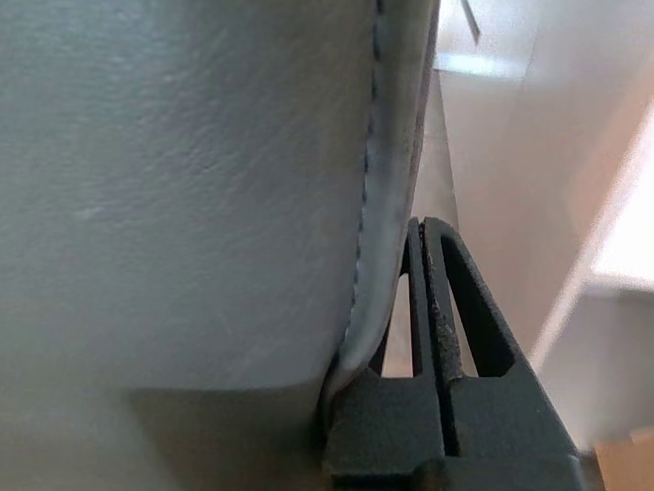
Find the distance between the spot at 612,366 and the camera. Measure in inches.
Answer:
30.0 in.
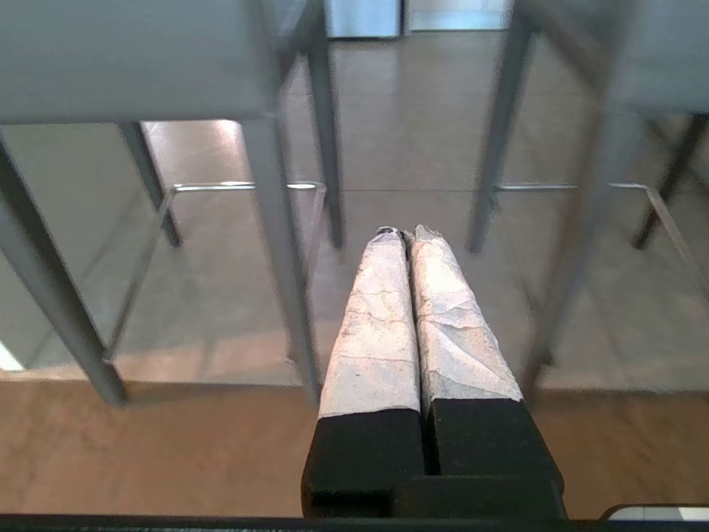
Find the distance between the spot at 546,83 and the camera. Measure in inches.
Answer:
71.3 in.
